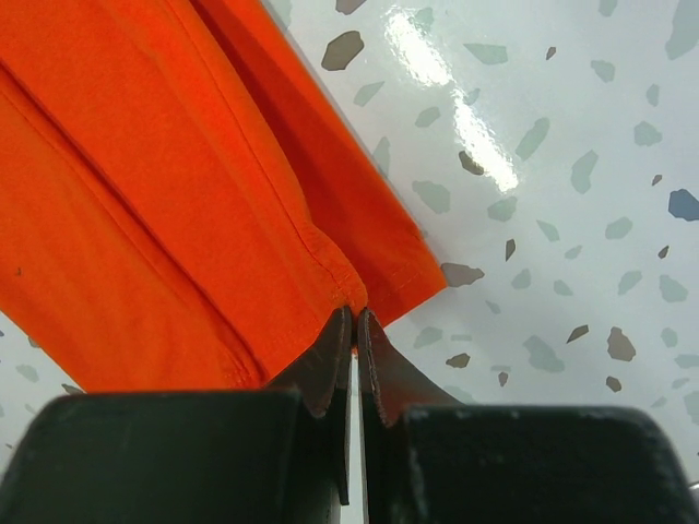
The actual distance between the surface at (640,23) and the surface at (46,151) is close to 277 mm.
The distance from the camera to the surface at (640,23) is 169 mm.
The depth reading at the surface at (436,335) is 227 mm.
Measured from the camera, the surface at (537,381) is 228 mm away.
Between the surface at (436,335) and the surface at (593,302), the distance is 79 mm.
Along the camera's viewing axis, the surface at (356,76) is 190 mm out.
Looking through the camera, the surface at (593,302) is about 210 mm away.
